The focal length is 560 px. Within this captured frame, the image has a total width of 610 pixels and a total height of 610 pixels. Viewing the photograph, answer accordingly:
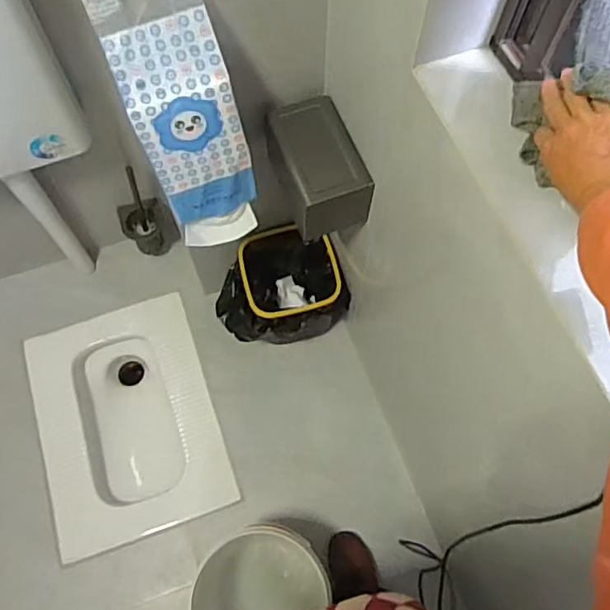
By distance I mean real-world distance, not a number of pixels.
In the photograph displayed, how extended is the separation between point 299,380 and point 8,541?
827mm

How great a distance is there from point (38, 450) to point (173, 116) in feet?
3.476

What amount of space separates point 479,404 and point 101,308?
1.110 m

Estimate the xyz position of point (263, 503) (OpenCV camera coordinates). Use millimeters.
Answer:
(-106, 504, 1422)

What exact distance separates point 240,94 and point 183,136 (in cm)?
15.3

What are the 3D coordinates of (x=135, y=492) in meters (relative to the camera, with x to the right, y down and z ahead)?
(-0.435, 0.482, 1.436)

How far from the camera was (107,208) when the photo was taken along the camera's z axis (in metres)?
1.490

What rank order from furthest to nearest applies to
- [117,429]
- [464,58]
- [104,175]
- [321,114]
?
[117,429] → [104,175] → [321,114] → [464,58]

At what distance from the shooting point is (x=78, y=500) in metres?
1.411

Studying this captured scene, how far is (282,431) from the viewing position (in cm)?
148.1

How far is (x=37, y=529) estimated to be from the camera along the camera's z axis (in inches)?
54.62

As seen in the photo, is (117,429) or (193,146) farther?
(117,429)

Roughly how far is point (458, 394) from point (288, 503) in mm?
514

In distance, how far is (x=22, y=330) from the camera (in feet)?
5.386

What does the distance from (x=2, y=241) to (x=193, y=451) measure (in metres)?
0.819

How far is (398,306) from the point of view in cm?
148.1

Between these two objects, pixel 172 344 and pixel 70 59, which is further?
pixel 172 344

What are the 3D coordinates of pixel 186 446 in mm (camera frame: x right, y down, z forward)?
(-320, 382, 1505)

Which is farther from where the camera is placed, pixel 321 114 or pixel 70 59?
pixel 70 59

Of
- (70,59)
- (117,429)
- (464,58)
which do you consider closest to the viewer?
(464,58)

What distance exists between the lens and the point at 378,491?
1.442 m

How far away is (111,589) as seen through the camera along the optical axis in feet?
4.376

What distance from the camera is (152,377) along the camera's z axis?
1.731 m
